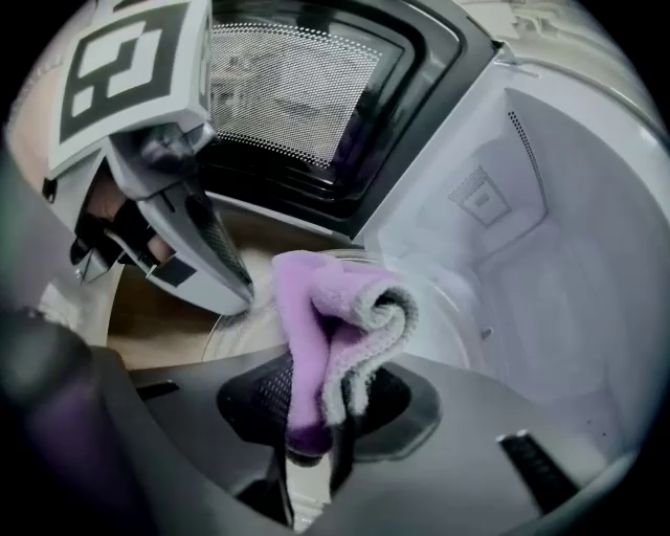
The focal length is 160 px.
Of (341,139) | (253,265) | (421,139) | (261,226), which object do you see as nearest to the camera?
(421,139)

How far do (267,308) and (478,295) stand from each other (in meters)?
0.336

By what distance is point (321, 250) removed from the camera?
0.196 meters

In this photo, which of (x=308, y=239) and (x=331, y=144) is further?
(x=308, y=239)

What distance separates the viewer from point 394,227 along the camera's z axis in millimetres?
168

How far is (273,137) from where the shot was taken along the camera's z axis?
0.116 m

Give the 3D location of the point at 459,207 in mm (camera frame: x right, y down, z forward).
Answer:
(164, -78, 173)

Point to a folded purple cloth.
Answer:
[329,313]

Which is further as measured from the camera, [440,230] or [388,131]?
[440,230]

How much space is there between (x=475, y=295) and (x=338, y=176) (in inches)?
11.57

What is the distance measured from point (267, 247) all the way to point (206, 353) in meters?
0.122

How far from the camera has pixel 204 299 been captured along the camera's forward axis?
0.080 meters

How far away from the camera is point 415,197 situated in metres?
0.135

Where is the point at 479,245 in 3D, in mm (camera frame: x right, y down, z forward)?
(258, -38, 225)

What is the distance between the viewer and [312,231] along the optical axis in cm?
20.2

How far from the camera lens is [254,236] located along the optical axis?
0.561 ft

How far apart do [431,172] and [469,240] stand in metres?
0.180

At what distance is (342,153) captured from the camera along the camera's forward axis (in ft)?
0.415
